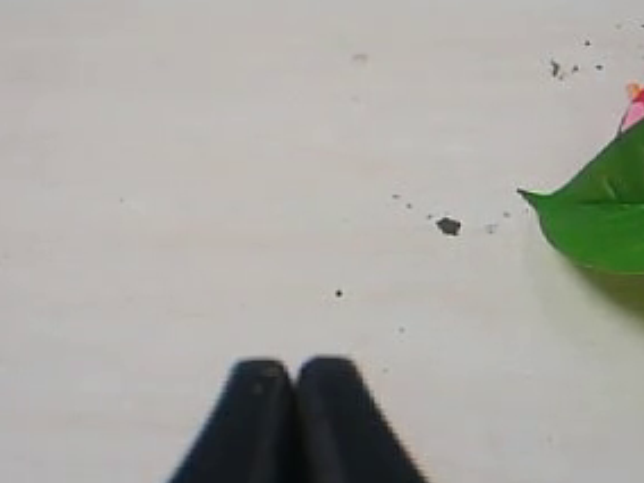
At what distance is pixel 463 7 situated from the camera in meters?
0.540

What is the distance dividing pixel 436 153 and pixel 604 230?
96 millimetres

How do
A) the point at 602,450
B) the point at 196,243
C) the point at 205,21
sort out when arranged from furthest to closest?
the point at 205,21 → the point at 196,243 → the point at 602,450

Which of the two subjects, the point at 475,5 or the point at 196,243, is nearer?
the point at 196,243

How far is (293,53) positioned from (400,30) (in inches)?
2.14

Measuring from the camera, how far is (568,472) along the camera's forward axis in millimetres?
326

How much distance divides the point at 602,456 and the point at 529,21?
0.258 metres

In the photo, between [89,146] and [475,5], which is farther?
[475,5]

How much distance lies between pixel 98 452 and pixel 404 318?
108mm

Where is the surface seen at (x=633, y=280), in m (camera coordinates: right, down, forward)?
(0.106, 0.013, 0.387)

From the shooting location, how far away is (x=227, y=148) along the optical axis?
1.470 feet

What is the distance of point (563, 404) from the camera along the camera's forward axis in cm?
34.5

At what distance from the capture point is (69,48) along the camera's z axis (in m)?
0.512

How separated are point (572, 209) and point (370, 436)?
0.974 feet

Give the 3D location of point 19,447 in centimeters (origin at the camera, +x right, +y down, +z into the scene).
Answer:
(-8.9, 6.0, 33.1)

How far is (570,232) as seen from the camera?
0.373 m

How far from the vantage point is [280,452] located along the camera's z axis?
9.6 cm

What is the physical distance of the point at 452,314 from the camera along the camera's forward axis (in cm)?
37.5

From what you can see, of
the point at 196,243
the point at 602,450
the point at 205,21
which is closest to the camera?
the point at 602,450

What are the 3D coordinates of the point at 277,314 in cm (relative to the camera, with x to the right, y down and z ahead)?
(-1.5, 2.4, 37.4)

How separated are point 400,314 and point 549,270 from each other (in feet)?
0.185

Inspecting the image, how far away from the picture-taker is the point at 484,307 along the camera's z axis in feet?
1.235

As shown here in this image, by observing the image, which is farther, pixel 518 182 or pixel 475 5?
pixel 475 5
